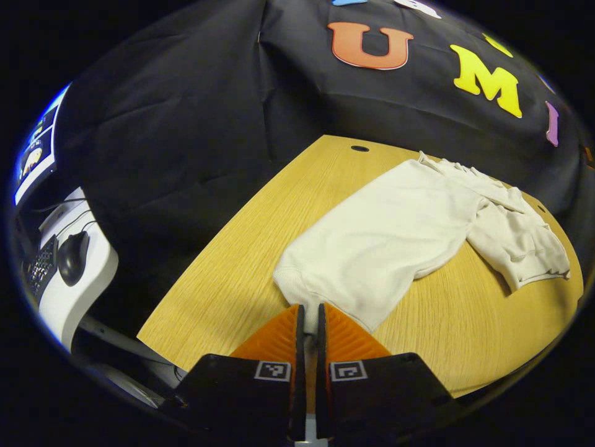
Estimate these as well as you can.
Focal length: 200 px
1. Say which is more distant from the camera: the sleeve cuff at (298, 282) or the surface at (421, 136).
The surface at (421, 136), by depth.
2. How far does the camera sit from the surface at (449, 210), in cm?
It's about 23.6 cm away.
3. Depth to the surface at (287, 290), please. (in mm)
Approximately 148 mm.
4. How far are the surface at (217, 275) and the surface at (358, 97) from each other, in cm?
Estimated: 69.4 cm.
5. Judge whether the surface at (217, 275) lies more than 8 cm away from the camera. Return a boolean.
True
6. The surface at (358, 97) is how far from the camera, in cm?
The depth is 51.7 cm.
